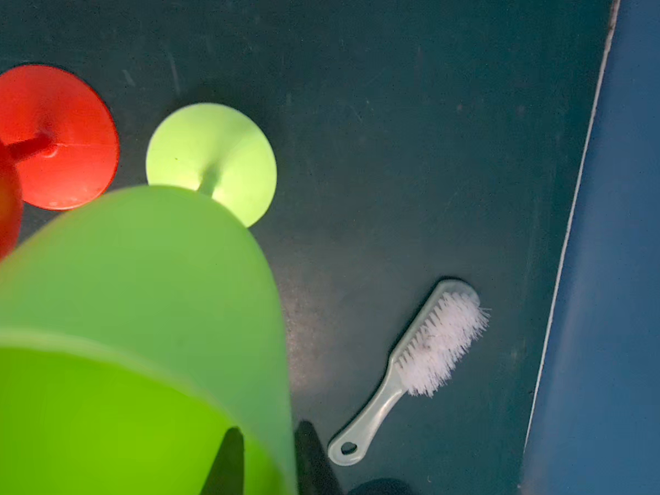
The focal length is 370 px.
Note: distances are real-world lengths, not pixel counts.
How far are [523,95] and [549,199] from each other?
69 mm

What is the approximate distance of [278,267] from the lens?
0.796 feet

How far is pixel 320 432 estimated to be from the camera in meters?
0.304

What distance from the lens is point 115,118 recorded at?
0.186 m

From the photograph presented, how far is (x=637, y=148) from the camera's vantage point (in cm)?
28.6

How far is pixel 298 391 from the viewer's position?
11.15 inches

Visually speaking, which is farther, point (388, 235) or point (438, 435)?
point (438, 435)

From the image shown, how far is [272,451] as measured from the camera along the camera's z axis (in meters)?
0.072

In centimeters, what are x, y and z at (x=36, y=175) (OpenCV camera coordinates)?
(-16.6, -3.8, 18.2)

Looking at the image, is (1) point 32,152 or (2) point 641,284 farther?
(2) point 641,284

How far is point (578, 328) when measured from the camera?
0.345 meters

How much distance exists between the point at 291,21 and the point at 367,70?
0.160ft

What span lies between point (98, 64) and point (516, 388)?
364 mm

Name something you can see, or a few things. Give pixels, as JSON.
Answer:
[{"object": "green glass", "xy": [104, 364]}]

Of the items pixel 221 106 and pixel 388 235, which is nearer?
pixel 221 106

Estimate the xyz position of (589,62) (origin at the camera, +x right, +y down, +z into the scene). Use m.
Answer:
(0.147, -0.101, 0.246)

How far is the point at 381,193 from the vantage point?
0.242 metres

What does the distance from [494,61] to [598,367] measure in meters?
0.242
